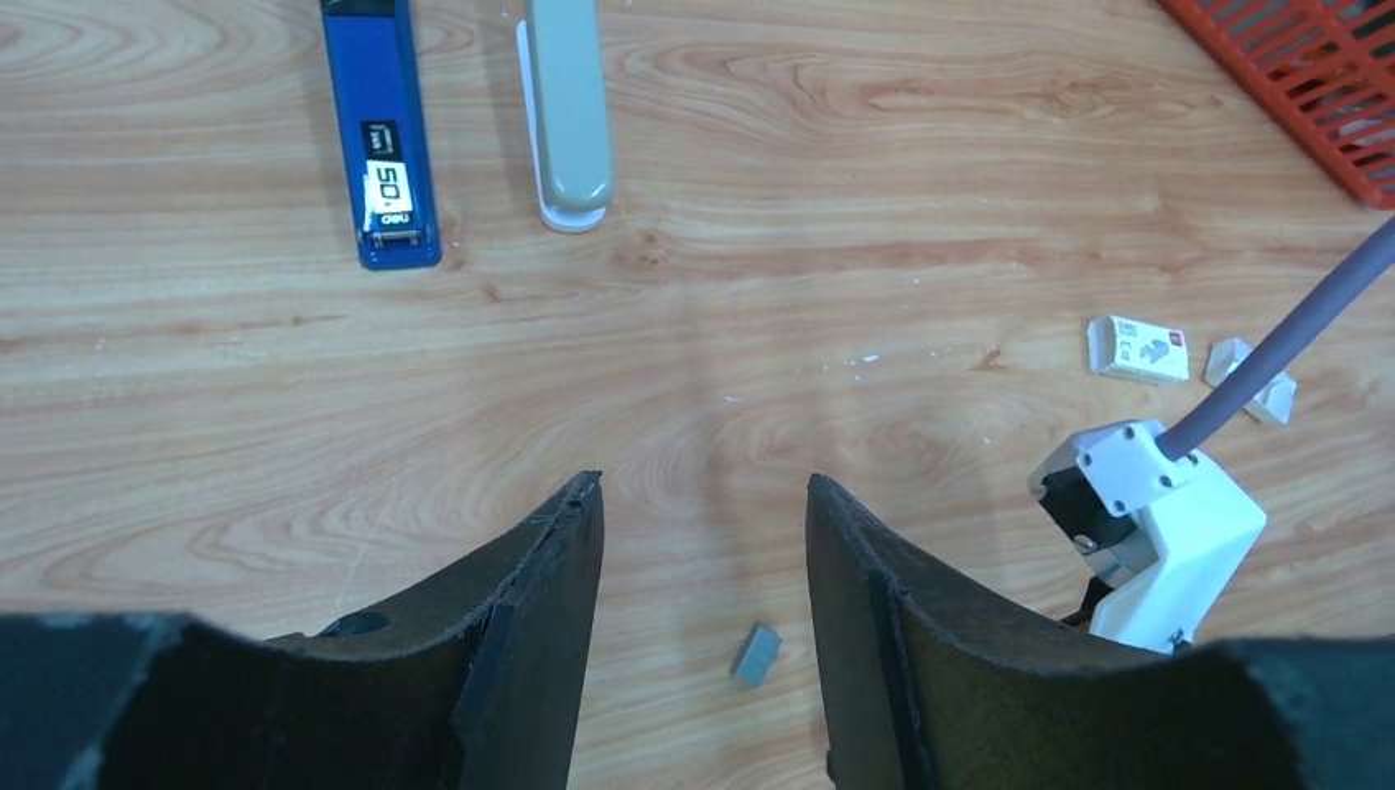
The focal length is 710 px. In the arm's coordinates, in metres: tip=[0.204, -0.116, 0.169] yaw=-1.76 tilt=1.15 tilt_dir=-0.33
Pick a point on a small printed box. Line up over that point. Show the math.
Small printed box: pixel (1135, 346)
Where the gripper would land: (590, 527)
Gap right in the picture ≈ 0.297 m
Gap up in the picture ≈ 0.106 m
Picture right, in the arm's axes = (cos(yaw), sin(yaw)) = (cos(-1.76), sin(-1.76)) = (-0.188, -0.982)
Picture up, in the arm's axes = (-sin(yaw), cos(yaw)) = (0.982, -0.188)
Move = gap right * picture right + gap up * picture up = 0.297 * (-0.188, -0.982) + 0.106 * (0.982, -0.188) = (0.048, -0.312) m
Goal = tip + move = (0.204, -0.116) + (0.048, -0.312) = (0.252, -0.428) m
Distance to move = sqrt(0.048^2 + (-0.312)^2) = 0.316 m
Lined up before the move (within 0.02 m)? 0.316 >= 0.02, so no
